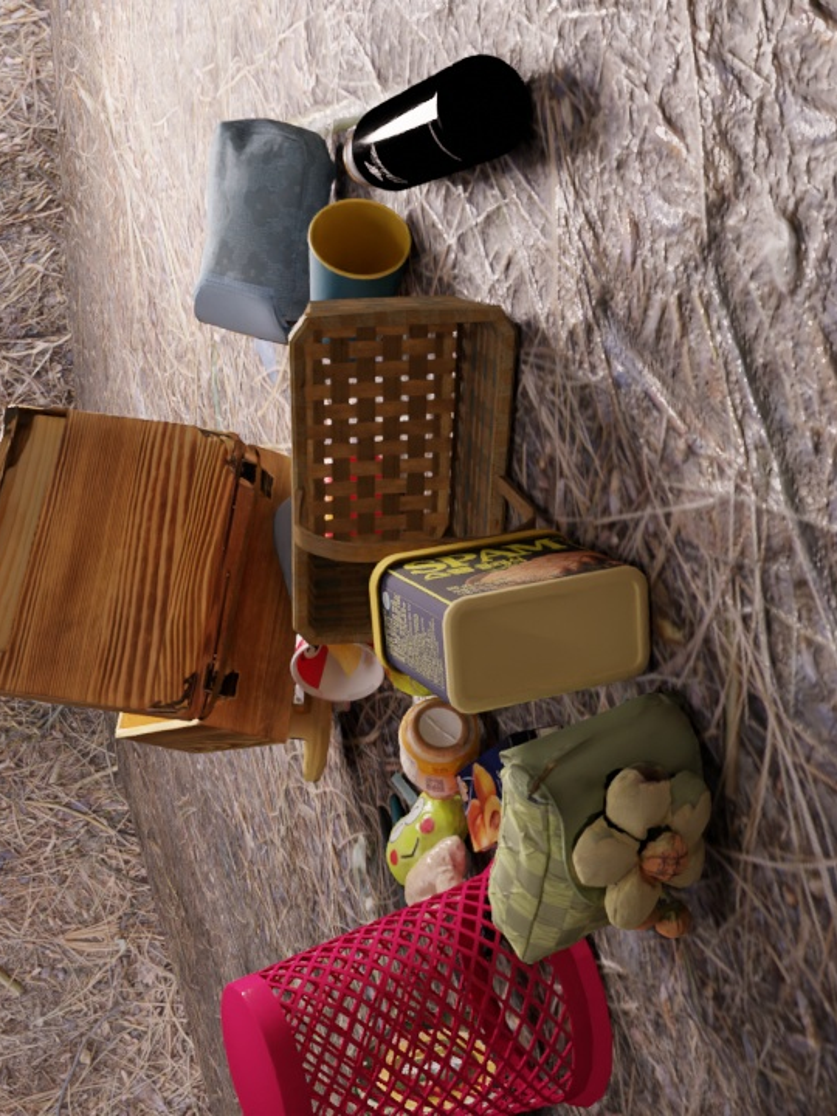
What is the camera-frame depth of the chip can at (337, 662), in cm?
113.0
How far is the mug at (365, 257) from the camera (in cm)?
111.8
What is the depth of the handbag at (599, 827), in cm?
80.6
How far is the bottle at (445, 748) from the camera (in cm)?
110.5
